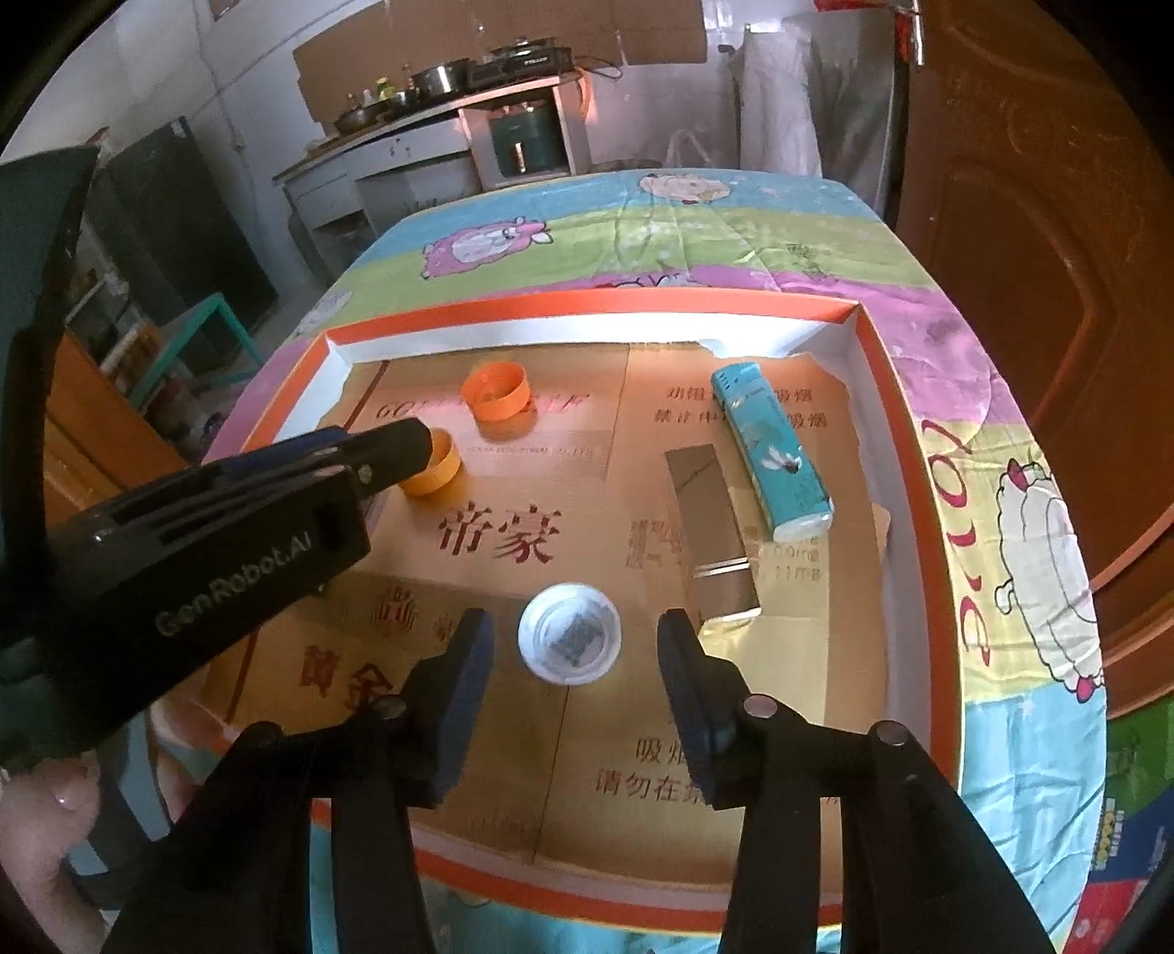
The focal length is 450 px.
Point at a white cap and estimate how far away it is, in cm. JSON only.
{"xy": [569, 642], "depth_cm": 13.1}
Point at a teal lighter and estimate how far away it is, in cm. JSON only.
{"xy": [771, 454], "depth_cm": 14.8}
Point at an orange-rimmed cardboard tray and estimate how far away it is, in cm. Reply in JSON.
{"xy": [887, 381], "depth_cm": 14.2}
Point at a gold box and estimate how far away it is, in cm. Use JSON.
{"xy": [707, 514], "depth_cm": 13.4}
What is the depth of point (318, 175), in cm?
119.4
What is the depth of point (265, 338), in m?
1.84
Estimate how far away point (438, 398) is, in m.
0.22
